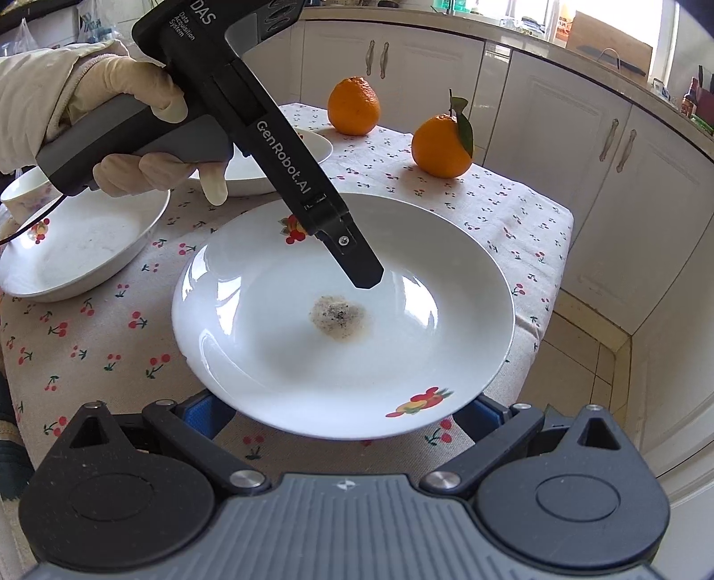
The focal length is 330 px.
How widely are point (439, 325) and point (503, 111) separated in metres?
0.98

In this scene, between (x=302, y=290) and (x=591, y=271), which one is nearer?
(x=302, y=290)

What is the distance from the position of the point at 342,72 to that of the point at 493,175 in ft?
3.20

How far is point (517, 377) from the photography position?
0.627 feet

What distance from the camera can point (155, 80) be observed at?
0.348 feet

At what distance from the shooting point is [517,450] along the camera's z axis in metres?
0.07

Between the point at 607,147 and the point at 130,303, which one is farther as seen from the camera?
the point at 607,147

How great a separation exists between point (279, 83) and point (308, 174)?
1524 mm

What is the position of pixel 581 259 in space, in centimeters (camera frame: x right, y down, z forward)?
(77.0, -15.3, 88.5)

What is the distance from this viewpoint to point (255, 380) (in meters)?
0.14

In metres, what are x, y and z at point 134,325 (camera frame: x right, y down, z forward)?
(-0.138, 0.013, 0.186)

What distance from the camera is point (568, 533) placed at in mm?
36

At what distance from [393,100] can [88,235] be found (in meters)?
1.10

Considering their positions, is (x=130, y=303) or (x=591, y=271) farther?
(x=591, y=271)

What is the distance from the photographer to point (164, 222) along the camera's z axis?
267 millimetres

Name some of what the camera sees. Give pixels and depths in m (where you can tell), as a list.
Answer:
- desk (513, 214): 0.340 m
- cup (22, 196)

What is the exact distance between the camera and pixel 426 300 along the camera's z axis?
0.18 metres

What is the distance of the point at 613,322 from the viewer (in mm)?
890
